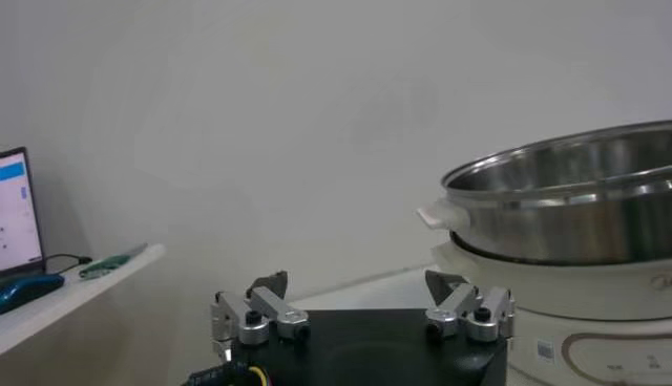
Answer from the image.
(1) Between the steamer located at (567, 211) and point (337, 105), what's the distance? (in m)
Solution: 0.489
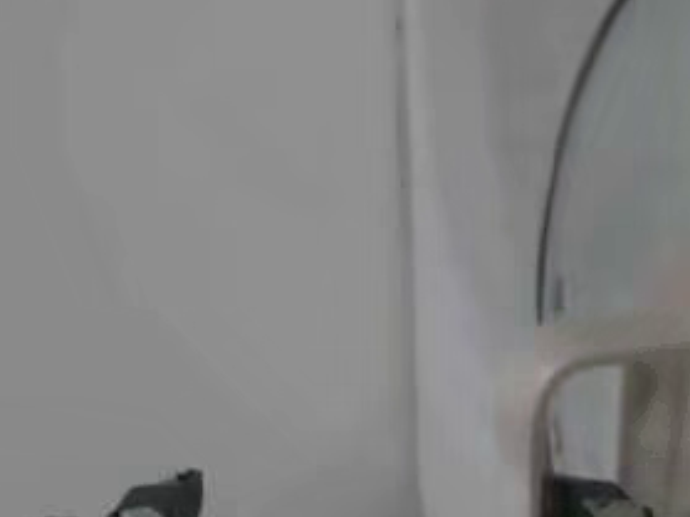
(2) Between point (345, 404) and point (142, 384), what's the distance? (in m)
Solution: 0.153
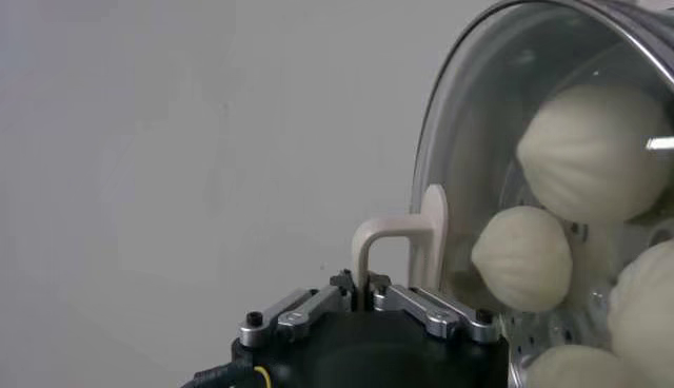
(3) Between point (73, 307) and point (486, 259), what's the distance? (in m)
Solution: 0.580
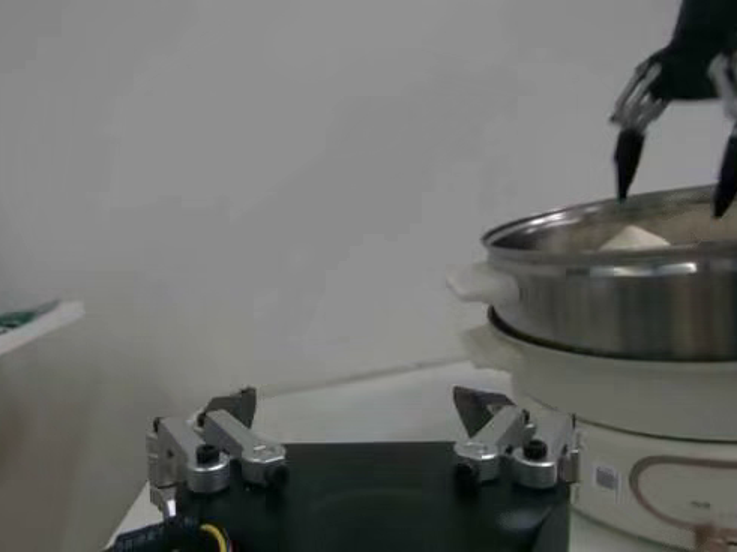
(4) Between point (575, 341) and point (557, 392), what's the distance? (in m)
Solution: 0.050
